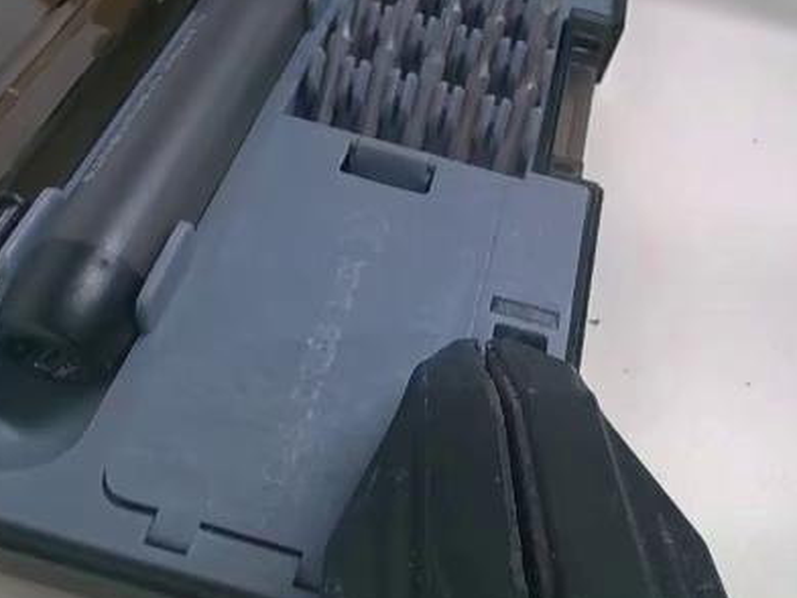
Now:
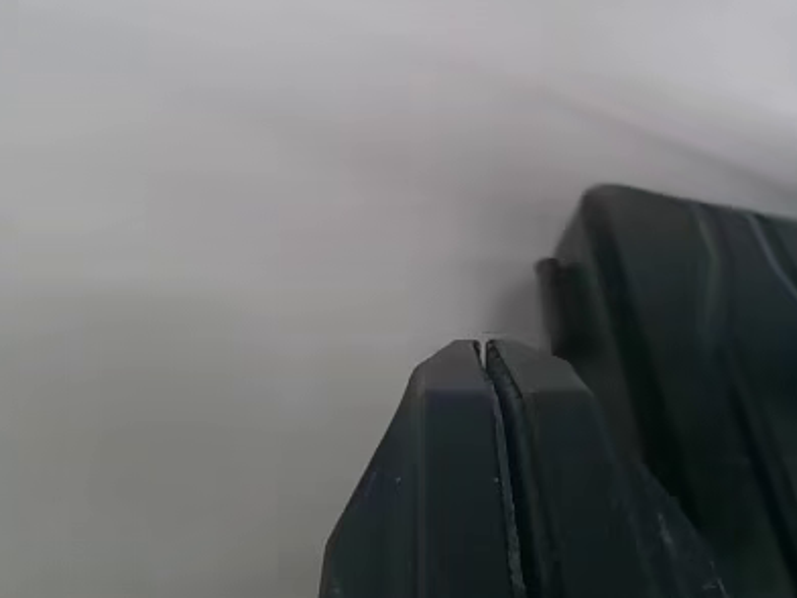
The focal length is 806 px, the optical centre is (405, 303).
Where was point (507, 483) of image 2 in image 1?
on the gripper
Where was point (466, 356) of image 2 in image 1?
on the gripper
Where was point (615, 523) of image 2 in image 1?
on the gripper
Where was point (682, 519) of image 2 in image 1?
on the gripper
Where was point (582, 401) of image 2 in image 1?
on the gripper
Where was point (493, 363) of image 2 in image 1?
on the gripper
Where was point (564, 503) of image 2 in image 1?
on the gripper
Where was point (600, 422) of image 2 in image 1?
on the gripper
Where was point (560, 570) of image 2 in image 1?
on the gripper
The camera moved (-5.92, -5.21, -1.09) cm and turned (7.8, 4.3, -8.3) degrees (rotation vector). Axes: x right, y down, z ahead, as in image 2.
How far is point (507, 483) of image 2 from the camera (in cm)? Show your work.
In image 1: it moves with the camera, so can't triangulate
Estimated depth ~ 6.4 cm
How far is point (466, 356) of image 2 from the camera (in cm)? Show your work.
In image 1: it moves with the camera, so can't triangulate
Estimated depth ~ 8.3 cm
